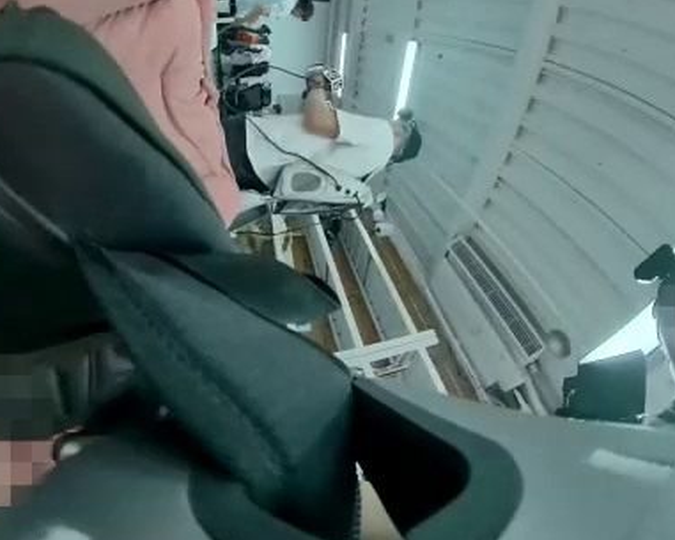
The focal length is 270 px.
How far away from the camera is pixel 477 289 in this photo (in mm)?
2263

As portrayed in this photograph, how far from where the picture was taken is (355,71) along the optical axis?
4473 mm

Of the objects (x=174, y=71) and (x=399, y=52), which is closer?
(x=174, y=71)

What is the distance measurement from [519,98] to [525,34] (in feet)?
1.604

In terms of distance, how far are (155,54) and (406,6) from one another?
13.491 ft

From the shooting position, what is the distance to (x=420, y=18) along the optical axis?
244.9cm

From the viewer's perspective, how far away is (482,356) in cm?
222.3

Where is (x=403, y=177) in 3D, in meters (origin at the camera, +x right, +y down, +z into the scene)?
(0.985, -1.377, 3.792)

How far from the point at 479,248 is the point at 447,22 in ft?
8.324

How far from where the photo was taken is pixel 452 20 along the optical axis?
2009 mm

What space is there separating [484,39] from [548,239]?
1.922 meters

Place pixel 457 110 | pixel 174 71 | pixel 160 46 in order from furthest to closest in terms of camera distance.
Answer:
pixel 457 110, pixel 174 71, pixel 160 46

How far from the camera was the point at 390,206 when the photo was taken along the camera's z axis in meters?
4.241

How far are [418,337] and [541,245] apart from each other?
1.241 m

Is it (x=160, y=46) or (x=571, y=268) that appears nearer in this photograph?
(x=160, y=46)

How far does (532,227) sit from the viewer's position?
1.884 meters

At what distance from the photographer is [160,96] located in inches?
13.58

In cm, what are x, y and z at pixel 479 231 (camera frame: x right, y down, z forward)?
(143.9, -38.0, 249.9)

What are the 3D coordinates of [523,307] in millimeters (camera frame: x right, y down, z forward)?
(1611, 349, 2049)

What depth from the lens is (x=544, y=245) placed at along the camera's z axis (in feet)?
5.894

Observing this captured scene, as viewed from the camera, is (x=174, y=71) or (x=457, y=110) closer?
(x=174, y=71)

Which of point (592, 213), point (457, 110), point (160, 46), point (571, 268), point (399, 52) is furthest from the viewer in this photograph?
point (399, 52)

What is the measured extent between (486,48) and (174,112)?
2777mm
